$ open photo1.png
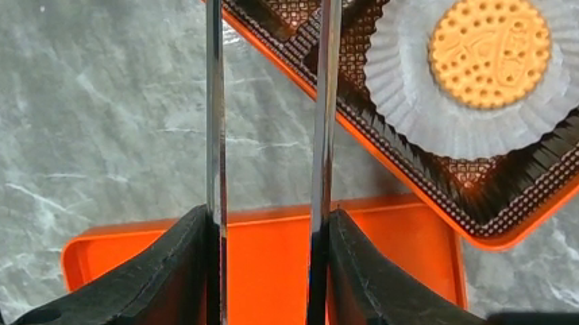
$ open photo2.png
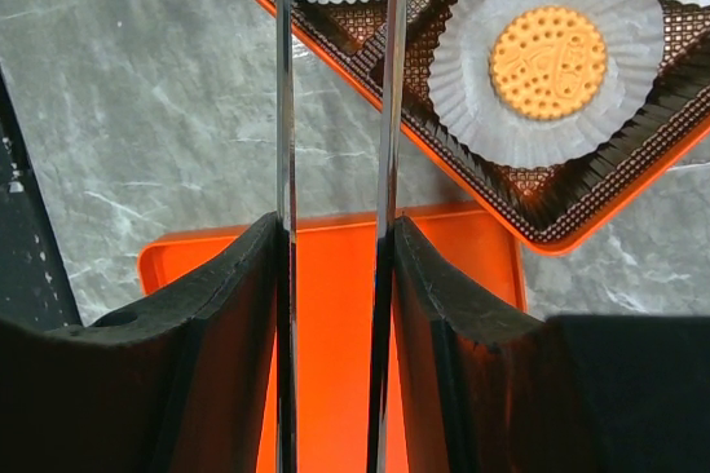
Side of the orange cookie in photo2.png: right.
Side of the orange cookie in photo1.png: right.
